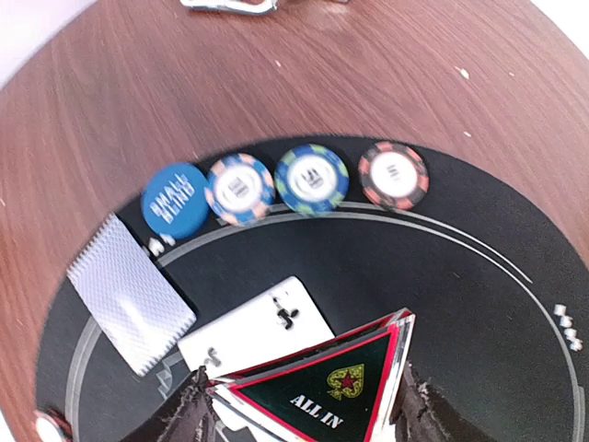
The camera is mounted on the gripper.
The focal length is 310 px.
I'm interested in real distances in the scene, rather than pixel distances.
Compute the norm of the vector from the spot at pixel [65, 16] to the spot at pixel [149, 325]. 411 mm
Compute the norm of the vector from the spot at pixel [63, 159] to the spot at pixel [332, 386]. 269 mm
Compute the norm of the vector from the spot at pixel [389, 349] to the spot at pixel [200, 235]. 134 mm
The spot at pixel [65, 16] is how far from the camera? 273 mm
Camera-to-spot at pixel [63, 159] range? 214 mm
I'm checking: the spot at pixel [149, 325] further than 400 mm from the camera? No
